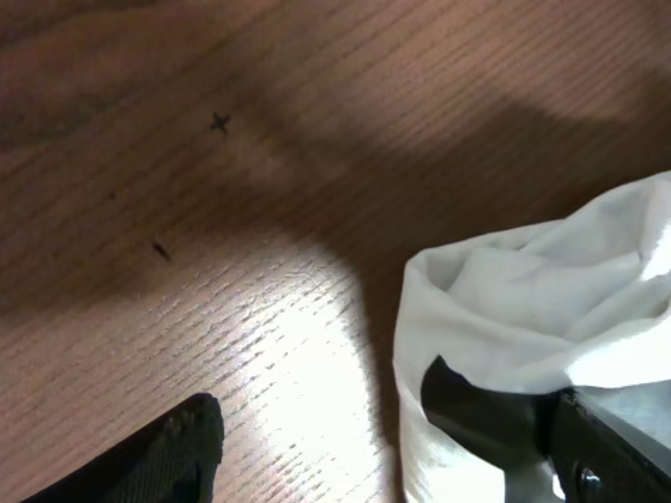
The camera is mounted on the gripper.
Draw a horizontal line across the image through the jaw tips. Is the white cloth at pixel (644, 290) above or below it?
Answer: above
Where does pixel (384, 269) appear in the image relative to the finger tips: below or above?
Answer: above
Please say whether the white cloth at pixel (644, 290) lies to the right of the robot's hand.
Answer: yes
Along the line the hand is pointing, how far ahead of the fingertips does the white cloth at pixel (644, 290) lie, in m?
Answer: 0.02
